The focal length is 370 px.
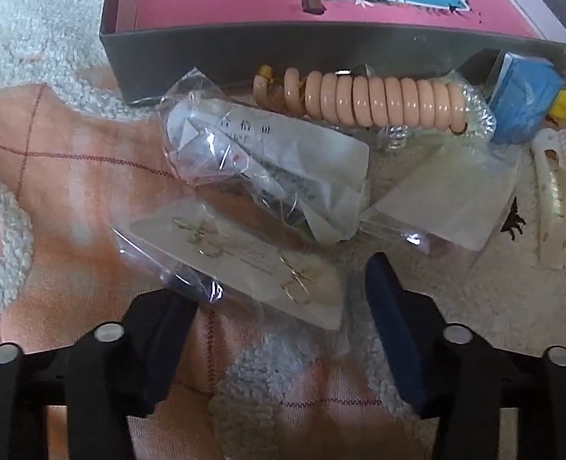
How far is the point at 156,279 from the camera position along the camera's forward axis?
11.7cm

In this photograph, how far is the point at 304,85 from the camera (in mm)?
122

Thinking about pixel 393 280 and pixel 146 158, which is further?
pixel 146 158

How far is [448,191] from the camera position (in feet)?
0.42

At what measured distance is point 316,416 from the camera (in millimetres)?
110

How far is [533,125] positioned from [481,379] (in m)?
0.14

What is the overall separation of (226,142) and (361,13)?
130 millimetres

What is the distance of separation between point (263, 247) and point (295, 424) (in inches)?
2.36

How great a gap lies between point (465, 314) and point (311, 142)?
3.36 inches

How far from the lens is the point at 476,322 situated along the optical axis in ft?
0.41

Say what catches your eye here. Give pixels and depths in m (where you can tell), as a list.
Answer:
- peach coil hair tie (379, 96)
- earring packet (239, 265): 0.106 m
- grey box (343, 42): 0.134 m

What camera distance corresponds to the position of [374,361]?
11.7 cm

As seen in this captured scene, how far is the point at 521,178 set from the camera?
15.4cm

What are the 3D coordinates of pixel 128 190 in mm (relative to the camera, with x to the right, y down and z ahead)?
(-56, -13, 125)

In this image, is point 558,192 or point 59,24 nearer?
point 558,192

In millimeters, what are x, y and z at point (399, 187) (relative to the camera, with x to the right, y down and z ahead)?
(42, -15, 129)

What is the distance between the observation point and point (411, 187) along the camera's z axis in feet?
0.42

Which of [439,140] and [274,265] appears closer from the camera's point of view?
[274,265]
